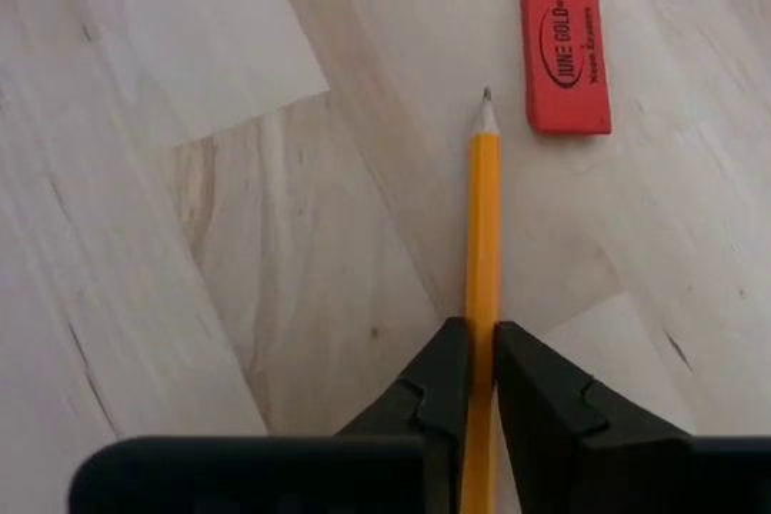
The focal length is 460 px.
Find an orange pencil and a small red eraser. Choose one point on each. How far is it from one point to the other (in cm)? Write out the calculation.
Orange pencil: pixel (481, 287), depth ≈ 10.3 cm
Small red eraser: pixel (567, 100), depth ≈ 11.2 cm
Offset across the image ≈ 5.0 cm
Depth offset = 11.2 − 10.3 = 0.9 cm
Distance = √(offset across the image² + depth offset²) = √(5.0² + 0.9²) = 5.1 cm
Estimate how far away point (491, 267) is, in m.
0.10
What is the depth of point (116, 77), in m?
0.10
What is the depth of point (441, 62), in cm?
11.4
